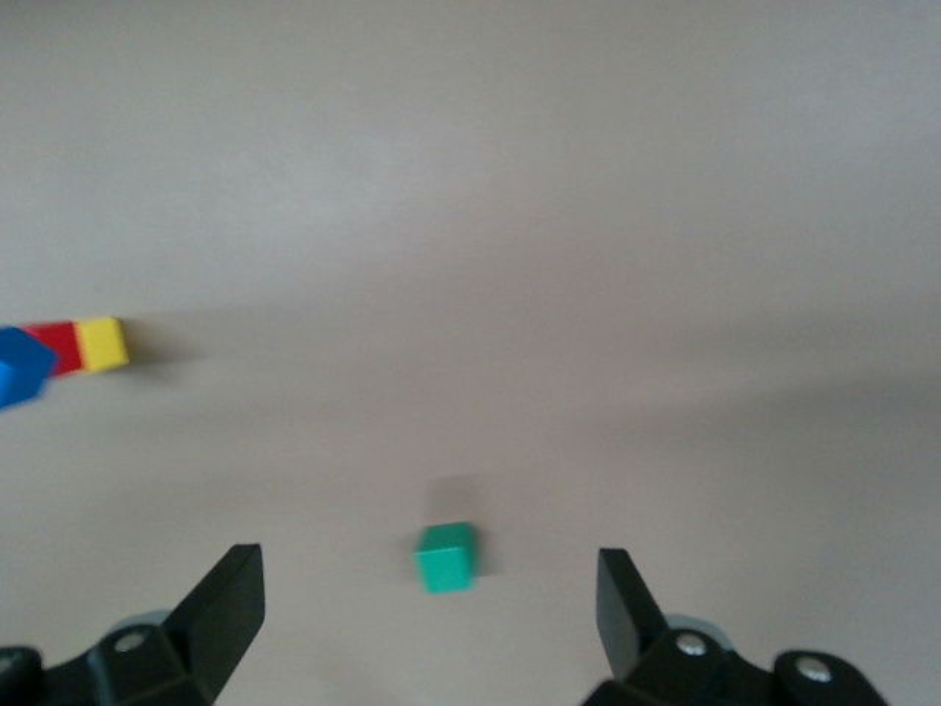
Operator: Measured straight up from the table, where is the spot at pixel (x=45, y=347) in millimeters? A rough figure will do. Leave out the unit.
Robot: 96
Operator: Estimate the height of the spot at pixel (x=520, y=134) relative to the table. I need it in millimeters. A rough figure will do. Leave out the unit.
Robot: 0
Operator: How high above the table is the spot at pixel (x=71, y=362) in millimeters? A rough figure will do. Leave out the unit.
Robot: 68
